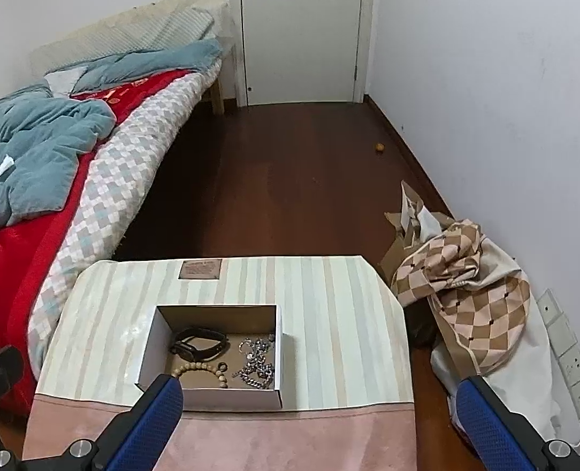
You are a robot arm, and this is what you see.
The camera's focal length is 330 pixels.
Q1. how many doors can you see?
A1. One.

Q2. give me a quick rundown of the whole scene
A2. It's a bedroom with a striped, cloth-covered table in front, holding an open box with a black band, a beaded bracelet and some silvery jewellery. A bed with red and blue-grey bedding is on the left, and bags with a brown checked cloth sit against the wall on the right. A closed white door is at the far end of the dark floor.

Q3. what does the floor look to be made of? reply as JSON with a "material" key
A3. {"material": "wood"}

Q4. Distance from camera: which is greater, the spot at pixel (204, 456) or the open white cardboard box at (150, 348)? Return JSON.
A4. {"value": "open white cardboard box at (150, 348)"}

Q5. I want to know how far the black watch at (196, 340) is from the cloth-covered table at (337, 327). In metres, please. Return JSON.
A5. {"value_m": 0.215}

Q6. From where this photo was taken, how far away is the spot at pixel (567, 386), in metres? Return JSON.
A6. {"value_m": 0.535}

